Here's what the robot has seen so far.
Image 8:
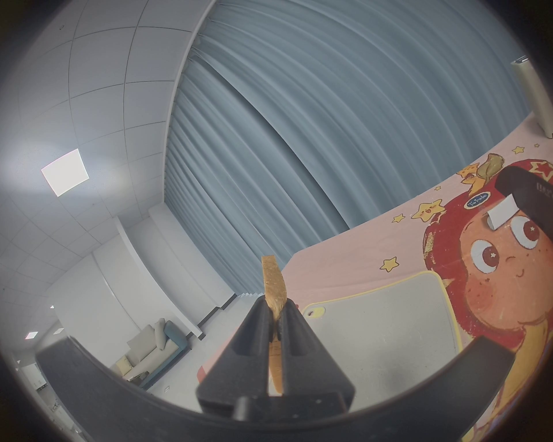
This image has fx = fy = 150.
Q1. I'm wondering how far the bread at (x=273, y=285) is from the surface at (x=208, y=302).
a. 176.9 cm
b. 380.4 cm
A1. b

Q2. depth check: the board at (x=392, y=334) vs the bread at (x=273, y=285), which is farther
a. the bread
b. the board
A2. b

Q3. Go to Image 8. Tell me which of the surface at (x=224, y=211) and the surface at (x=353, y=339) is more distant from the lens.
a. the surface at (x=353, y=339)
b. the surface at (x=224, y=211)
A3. b

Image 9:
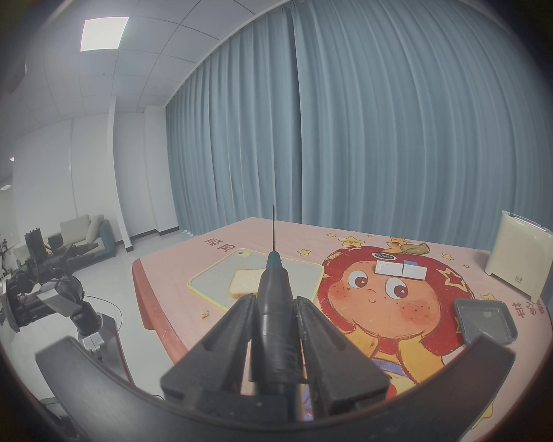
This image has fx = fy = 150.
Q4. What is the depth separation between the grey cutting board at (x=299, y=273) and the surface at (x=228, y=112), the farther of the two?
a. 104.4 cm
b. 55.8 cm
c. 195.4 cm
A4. a

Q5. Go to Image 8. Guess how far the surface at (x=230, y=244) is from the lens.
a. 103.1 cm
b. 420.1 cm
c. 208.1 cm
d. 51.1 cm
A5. c

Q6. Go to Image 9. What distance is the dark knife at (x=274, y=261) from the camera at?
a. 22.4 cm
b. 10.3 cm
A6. b

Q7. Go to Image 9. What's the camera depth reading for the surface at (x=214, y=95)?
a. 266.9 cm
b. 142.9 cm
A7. b

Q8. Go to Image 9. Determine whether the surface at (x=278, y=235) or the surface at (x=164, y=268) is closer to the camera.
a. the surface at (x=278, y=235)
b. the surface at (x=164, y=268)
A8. b

